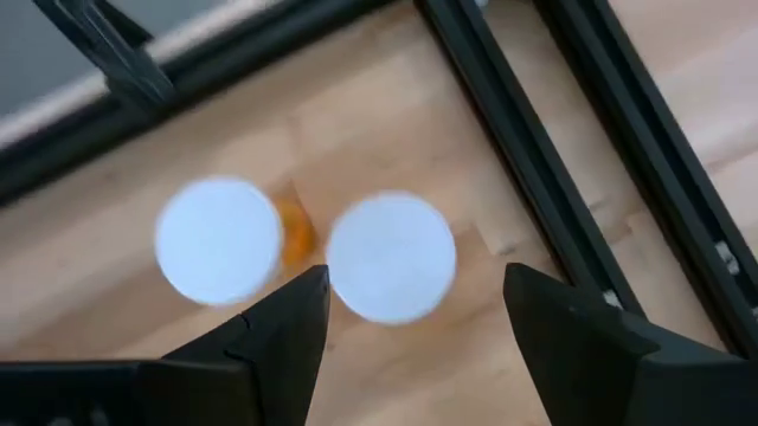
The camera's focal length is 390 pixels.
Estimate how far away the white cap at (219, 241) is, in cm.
13.9
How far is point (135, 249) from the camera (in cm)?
20.4
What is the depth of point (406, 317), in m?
0.123
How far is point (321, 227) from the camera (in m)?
0.201
